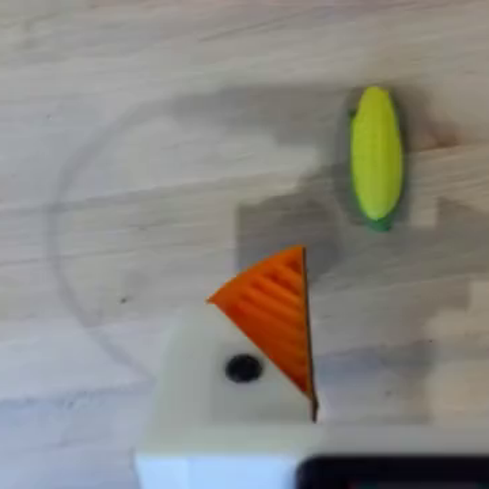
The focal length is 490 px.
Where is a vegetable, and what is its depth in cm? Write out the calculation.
Position in the image: (376, 154)
Opposite edges: (377, 87), (377, 230)
Size in pixels = 230 − 87 = 143 px
Physical size ≈ 9.1 cm
Depth = focal length × physical size / size in pixels = 490 × 9.1 / 143 = 31.2 cm
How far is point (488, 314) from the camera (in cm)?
36.4
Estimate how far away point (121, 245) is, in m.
0.347
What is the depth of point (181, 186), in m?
0.340
